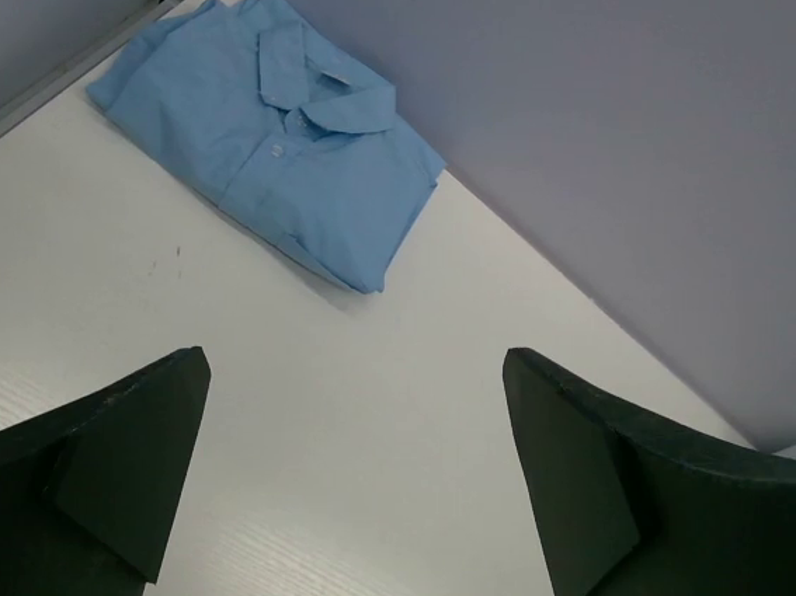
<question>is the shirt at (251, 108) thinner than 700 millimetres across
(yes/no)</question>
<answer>Yes.</answer>
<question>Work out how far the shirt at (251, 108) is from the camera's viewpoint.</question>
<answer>About 49.0 centimetres.</answer>
